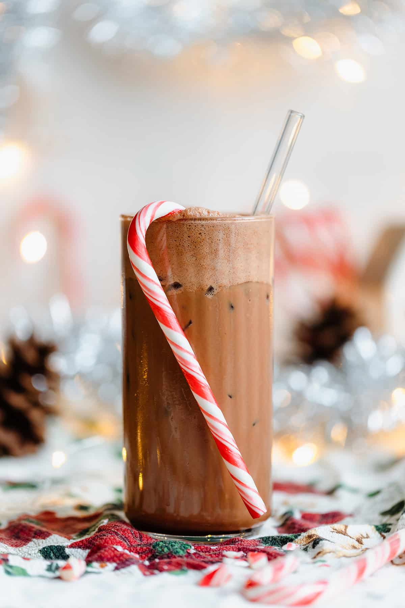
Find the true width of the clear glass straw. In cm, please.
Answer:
0.7 cm
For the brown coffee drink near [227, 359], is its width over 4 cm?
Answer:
yes
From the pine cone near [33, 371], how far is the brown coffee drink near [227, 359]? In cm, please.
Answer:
22.4 cm
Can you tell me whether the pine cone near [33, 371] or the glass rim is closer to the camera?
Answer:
the glass rim
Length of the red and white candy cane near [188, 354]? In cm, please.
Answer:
13.4 cm
